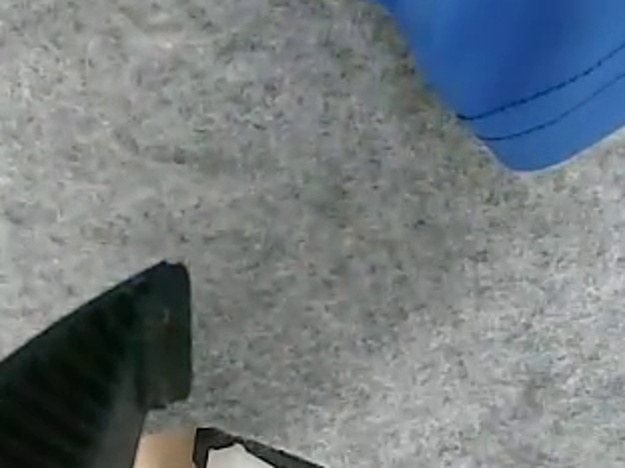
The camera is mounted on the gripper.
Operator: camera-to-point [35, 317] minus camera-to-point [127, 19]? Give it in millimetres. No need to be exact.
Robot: 48 millimetres.
